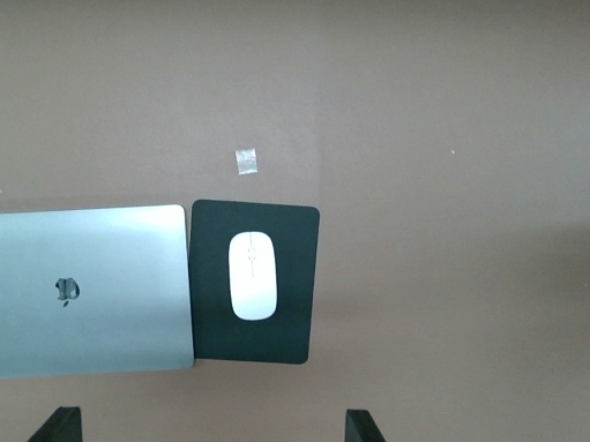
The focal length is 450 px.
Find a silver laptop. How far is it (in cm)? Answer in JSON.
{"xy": [60, 292], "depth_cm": 55.9}
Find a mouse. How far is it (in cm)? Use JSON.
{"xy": [253, 281], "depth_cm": 55.4}
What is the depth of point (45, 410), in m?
0.586
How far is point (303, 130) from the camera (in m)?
0.561
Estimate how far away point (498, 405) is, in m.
0.599
